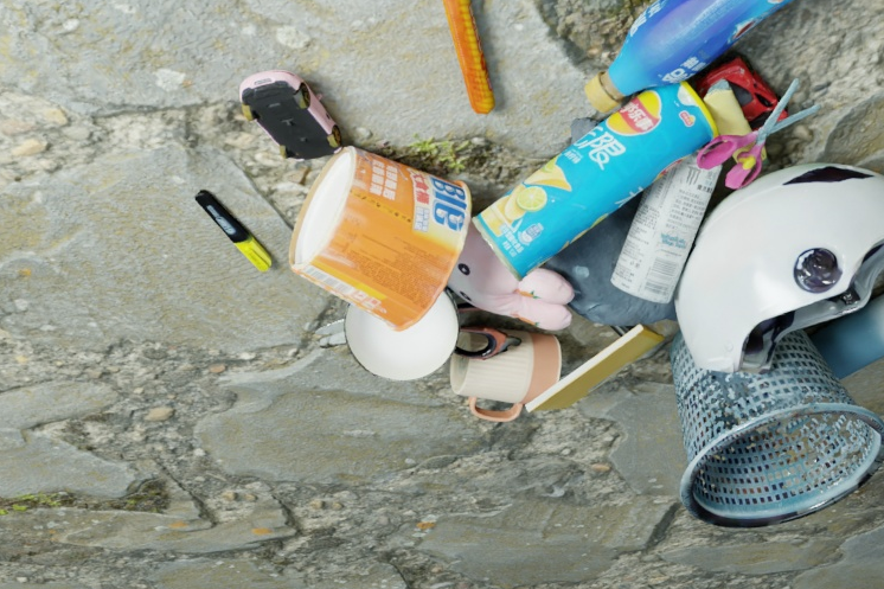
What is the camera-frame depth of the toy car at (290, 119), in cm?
90.8
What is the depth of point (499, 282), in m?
1.027
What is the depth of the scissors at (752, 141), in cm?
92.9
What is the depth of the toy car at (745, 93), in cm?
94.9
